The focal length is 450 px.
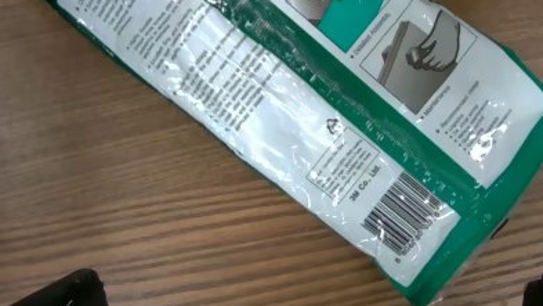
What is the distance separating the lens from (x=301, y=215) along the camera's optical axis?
0.26 metres

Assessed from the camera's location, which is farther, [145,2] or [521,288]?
[521,288]

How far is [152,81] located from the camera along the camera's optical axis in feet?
0.76

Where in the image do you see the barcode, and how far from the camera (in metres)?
[409,213], 0.227 metres

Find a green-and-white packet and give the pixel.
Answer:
(281, 64)

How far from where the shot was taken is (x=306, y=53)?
215 millimetres

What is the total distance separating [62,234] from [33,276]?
0.03 meters

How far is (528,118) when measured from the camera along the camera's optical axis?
22.4 centimetres

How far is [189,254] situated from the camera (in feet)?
0.84

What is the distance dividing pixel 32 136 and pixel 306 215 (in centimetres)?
15.5

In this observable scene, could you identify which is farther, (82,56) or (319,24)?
(82,56)

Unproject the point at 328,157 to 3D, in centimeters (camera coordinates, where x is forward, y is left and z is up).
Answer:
(22.4, -2.9, -0.2)

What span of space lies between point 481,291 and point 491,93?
0.12m

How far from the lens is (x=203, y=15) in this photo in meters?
0.22

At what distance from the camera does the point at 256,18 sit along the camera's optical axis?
0.21 m

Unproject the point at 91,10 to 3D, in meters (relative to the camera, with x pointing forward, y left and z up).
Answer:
(0.234, 0.090, 0.072)

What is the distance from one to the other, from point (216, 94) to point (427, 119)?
0.11 m

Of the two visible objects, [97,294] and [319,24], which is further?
[319,24]

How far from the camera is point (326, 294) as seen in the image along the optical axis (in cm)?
25.9
